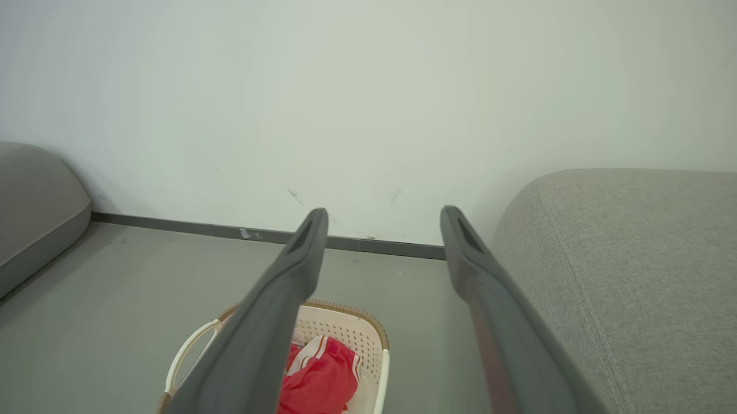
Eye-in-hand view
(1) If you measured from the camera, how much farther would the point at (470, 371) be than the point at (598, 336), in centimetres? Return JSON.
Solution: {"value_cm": 28.2}
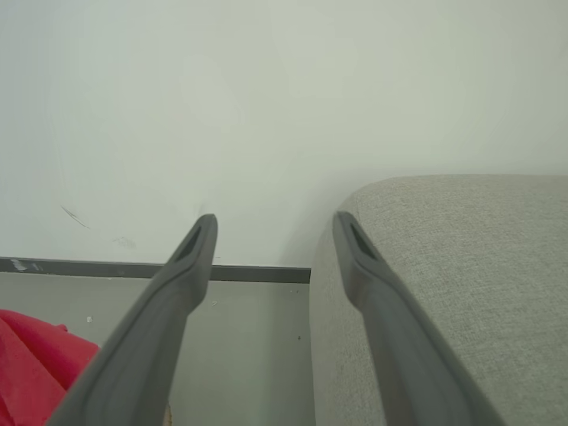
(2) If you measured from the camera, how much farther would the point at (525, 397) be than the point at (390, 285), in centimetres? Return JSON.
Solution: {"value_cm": 7.6}
